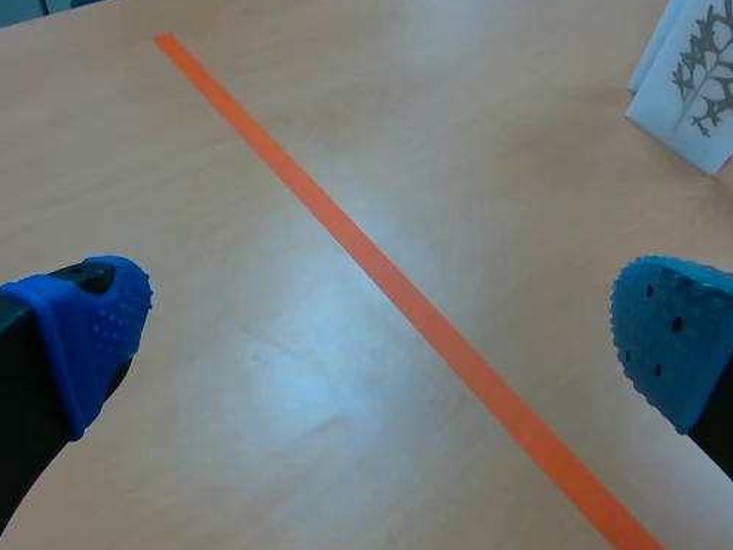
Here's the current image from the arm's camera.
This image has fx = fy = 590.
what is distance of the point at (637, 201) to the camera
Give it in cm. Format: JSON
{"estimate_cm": 45.1}

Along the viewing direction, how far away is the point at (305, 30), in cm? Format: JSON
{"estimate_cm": 56.8}

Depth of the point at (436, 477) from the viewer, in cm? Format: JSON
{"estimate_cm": 30.9}

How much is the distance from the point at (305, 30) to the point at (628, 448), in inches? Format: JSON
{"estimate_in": 18.1}

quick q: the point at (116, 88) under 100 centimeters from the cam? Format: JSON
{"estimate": true}

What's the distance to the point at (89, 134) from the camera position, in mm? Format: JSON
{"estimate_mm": 452}

